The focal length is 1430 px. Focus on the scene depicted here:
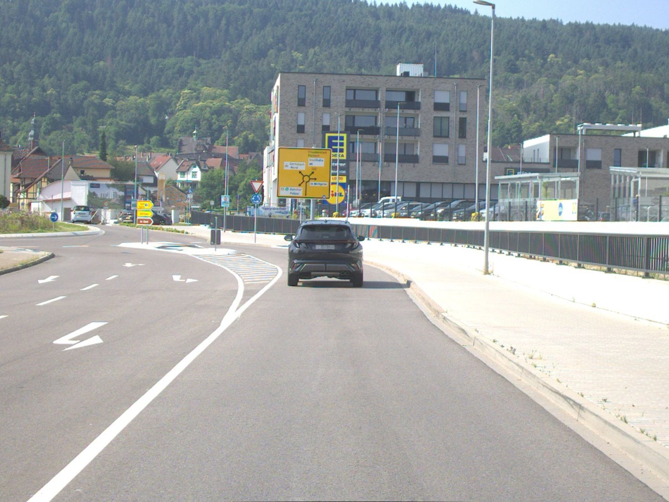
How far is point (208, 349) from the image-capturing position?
17687 mm

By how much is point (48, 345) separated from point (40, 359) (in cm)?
202

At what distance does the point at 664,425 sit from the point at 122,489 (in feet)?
13.7

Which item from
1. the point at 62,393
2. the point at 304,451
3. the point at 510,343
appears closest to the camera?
the point at 304,451

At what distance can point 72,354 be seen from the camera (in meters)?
16.8

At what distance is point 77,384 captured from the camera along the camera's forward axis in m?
13.7

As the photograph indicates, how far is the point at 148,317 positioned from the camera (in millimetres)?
23549

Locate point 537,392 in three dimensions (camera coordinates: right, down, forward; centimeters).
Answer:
(191, 132, 1343)

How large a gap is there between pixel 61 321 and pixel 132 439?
12.7m

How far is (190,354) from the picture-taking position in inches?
671

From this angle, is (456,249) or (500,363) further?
(456,249)

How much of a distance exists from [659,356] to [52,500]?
9.53 m

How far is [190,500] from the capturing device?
804cm

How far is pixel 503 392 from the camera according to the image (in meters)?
13.4

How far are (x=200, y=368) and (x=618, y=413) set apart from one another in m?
5.69

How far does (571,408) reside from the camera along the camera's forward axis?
40.1ft

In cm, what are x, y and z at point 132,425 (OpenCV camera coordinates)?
(-155, 133, 1099)

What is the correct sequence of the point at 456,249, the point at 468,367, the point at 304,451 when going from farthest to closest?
the point at 456,249
the point at 468,367
the point at 304,451

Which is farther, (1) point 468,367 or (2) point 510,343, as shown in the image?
(2) point 510,343

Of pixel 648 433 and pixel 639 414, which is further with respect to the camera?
pixel 639 414

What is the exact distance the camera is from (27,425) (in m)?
11.0

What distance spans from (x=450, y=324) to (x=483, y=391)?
920 centimetres

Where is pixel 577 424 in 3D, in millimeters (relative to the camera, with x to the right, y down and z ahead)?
(1925, 1366, 11344)
